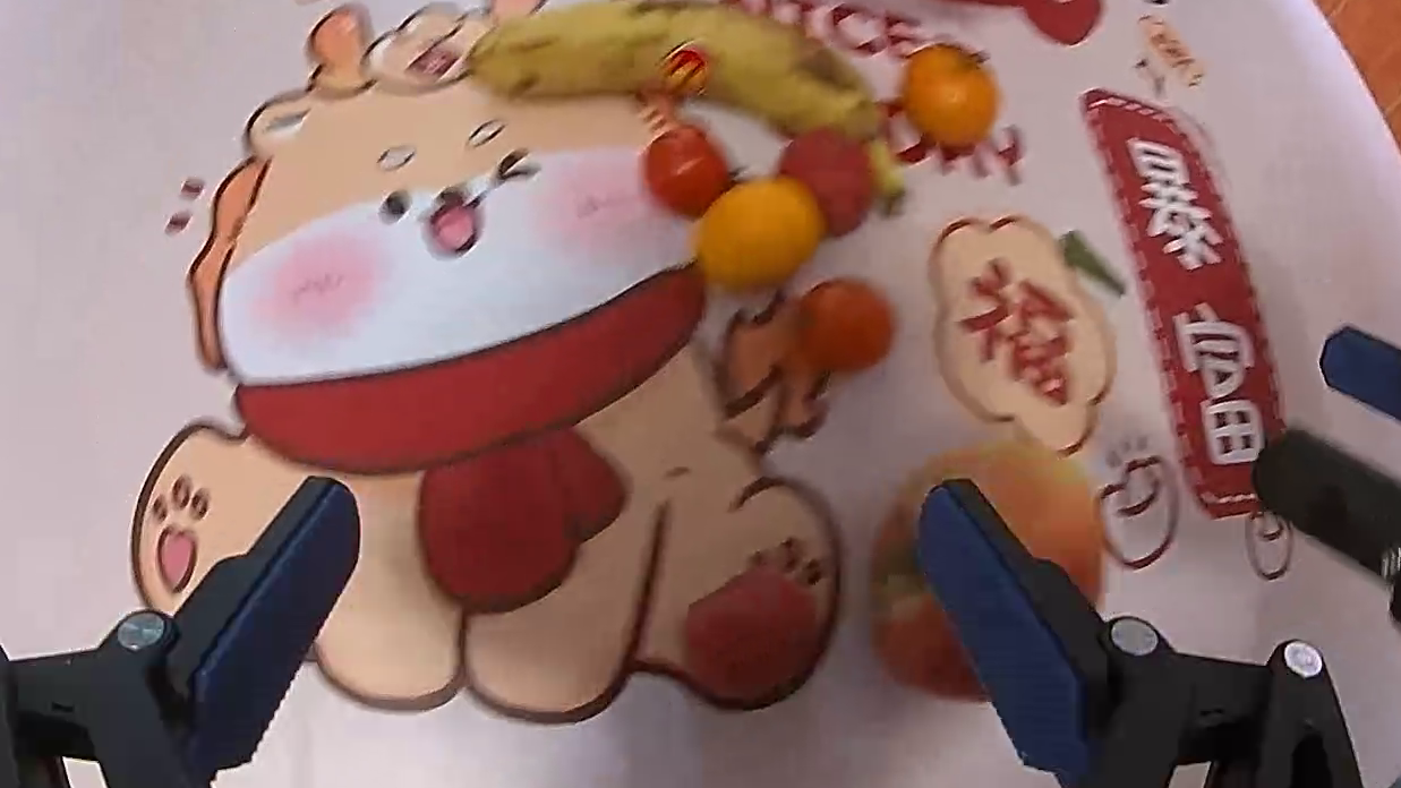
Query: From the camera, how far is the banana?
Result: Its depth is about 8.4 inches.
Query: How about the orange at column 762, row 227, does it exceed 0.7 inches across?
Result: yes
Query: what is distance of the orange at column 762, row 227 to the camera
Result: About 7.4 inches from the camera.
